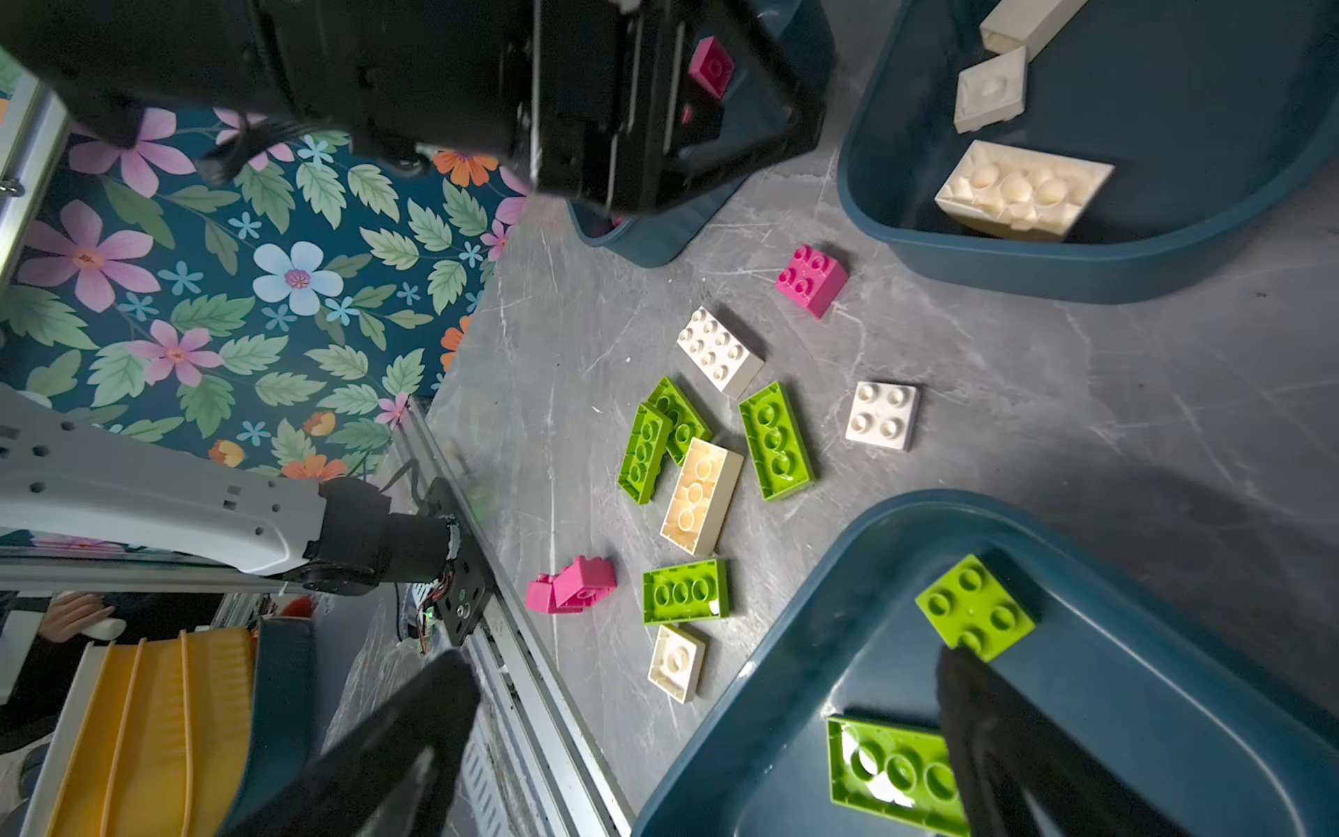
For my lab report, what is the width of the magenta square seen at (811, 283)?
A. 2.8 inches
B. 1.4 inches

B.

The square green brick seen at (969, 605) — how wide is it in reality?
A. 1.2 inches
B. 0.6 inches

A.

Of the magenta square seen at (811, 283) and the square green brick seen at (969, 605), which one is farther from the camera?
A. the square green brick
B. the magenta square

B.

need distance the magenta square seen at (811, 283) to the square green brick seen at (969, 605)
A. 11.0 inches
B. 4.5 inches
C. 2.9 inches
D. 7.0 inches

D.

